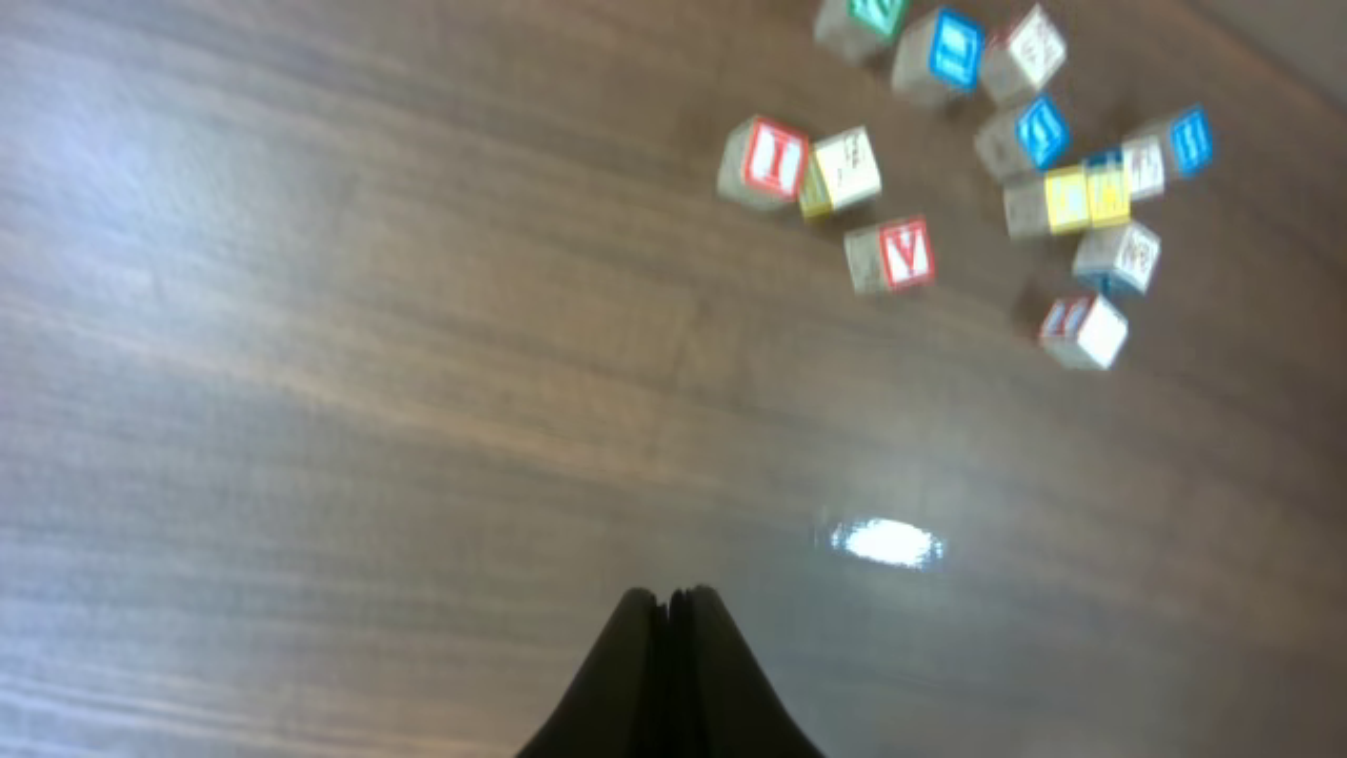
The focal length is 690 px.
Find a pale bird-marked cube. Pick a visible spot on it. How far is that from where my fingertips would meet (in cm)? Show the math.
Where the fingertips would meet: pixel (669, 623), depth ≈ 9.5 cm
Pale bird-marked cube: pixel (1082, 335), depth ≈ 38.6 cm
Ahead = object depth - fingertip depth = 38.6 - 9.5 = 29.1 cm
Right of the fingertips ≈ 23.2 cm
Down from the fingertips ≈ -6.0 cm
Total distance = √(ahead² + right² + down²) = √(29.1² + 23.2² + (-6.0)²) = 37.7 cm
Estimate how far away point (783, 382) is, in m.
0.360
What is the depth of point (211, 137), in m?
0.272
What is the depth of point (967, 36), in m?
0.348
